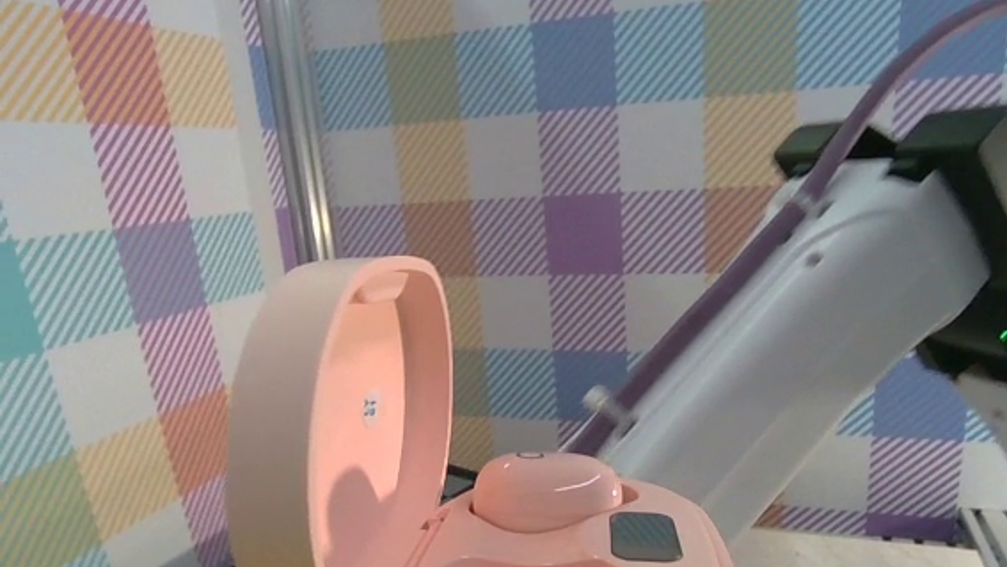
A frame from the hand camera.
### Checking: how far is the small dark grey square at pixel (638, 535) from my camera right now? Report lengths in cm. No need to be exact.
8 cm

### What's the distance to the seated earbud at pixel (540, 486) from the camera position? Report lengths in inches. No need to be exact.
3 in

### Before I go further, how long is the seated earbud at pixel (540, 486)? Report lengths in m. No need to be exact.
0.02 m

